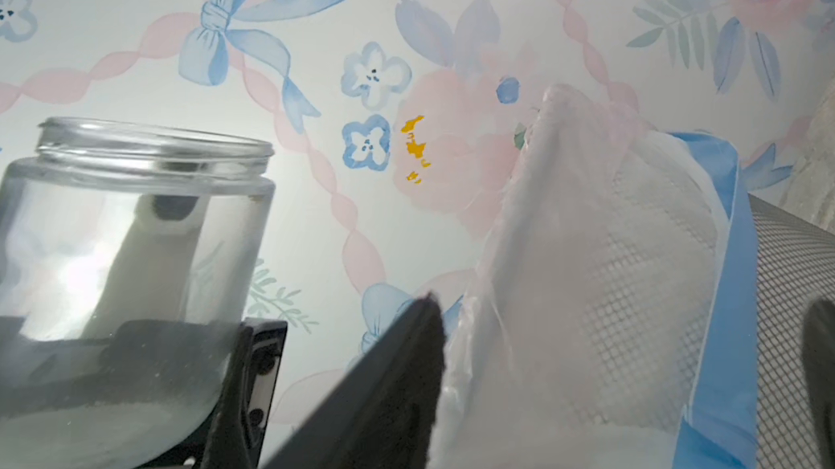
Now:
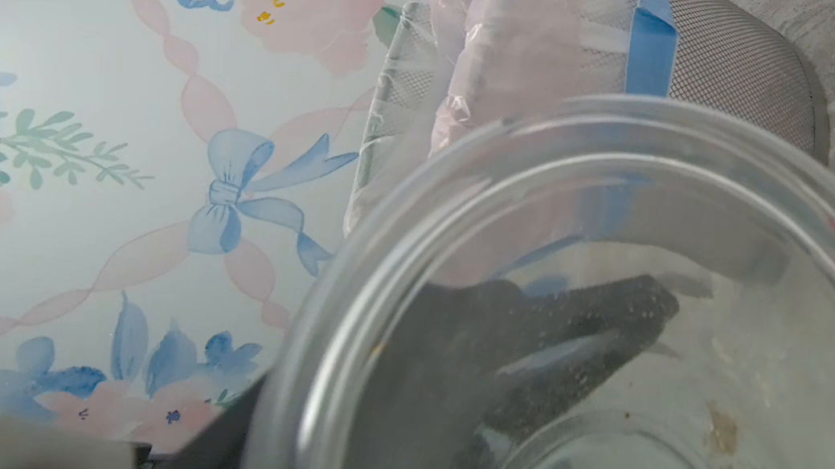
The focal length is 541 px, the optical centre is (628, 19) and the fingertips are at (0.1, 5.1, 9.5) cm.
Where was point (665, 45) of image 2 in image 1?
out of view
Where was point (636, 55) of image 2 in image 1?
out of view
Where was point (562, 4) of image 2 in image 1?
[563, 405]
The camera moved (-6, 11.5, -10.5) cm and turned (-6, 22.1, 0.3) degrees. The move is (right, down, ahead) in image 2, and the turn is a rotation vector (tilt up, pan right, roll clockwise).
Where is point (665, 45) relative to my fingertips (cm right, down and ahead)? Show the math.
In image 1: out of view, so can't triangulate
Depth ~ 29.9 cm
Right of the camera = (x - centre x) * depth / focal length = (665 - 628) * 29.9 / 541 = 2.0 cm
Down from the camera = (y - centre y) * depth / focal length = (45 - 19) * 29.9 / 541 = 1.4 cm
From the fingertips = (right, down, depth) - fingertips = (2.0, 1.4, 29.9) - (0.1, 5.1, 9.5) = (1.9, -3.7, 20.4) cm
If I closed now, would that point be between the fingertips? no
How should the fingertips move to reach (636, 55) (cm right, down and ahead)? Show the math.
In image 1: out of view, so can't triangulate
Depth ~ 29.6 cm
Right of the camera ~ 0.4 cm
Down from the camera ~ 1.8 cm
From the fingertips = (right, down, depth) - fingertips = (0.4, 1.8, 29.6) - (0.1, 5.1, 9.5) = (0.3, -3.3, 20.1) cm
If I closed now, would that point be between the fingertips? no
